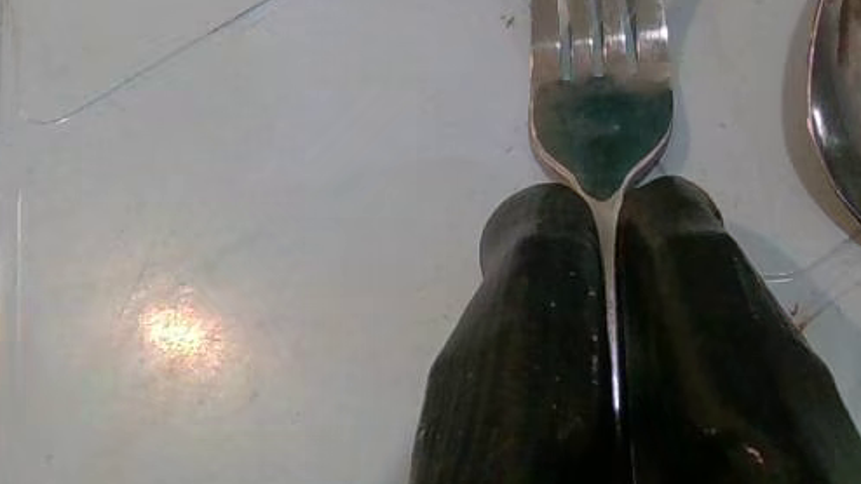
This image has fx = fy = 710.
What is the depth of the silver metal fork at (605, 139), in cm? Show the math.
Physical span ≈ 2.1 cm
Opposite edges: (532, 139), (666, 139)
Span in pixels = 666 - 532 = 134 px
Depth = focal length * physical span / span in pixels = 710 * 2.1 / 134 = 11.1 cm
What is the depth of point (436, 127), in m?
0.115
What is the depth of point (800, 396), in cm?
6.0
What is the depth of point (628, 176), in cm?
10.8
